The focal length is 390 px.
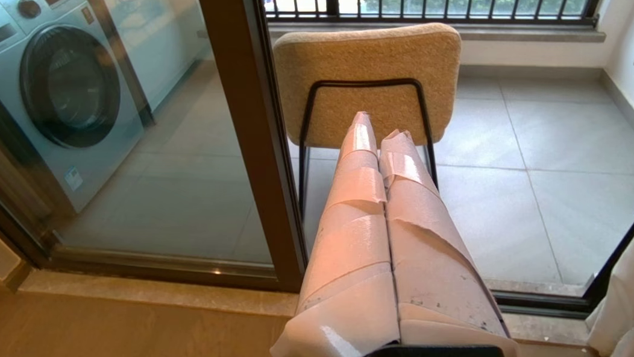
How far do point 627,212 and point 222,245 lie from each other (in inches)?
63.05

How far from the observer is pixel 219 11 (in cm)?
72.4

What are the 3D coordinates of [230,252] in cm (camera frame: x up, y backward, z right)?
(-25.7, -135.3, -29.1)

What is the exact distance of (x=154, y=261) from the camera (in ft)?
4.76

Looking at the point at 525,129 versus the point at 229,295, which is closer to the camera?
the point at 229,295

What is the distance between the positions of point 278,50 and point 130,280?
3.363 feet

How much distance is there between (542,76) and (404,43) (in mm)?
1678

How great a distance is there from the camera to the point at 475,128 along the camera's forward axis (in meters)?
2.02

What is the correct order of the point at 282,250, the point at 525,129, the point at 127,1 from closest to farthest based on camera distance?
1. the point at 127,1
2. the point at 282,250
3. the point at 525,129

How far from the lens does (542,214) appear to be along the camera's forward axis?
62.06 inches

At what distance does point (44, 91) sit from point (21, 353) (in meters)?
0.94

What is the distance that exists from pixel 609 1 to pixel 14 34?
2.50 metres

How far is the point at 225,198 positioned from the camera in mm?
1150

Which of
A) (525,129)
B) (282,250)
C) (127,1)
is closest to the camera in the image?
(127,1)

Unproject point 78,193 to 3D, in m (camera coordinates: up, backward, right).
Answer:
(-0.049, -1.268, -0.747)

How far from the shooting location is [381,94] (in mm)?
1204

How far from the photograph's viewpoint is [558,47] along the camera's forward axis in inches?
85.02

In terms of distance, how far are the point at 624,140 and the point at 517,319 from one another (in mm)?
1208

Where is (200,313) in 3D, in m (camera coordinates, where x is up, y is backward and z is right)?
(-0.471, -1.381, -0.402)

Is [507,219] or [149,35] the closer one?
[149,35]

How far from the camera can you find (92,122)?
1.03 metres

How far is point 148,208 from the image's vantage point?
1254mm

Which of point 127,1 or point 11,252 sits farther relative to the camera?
point 11,252
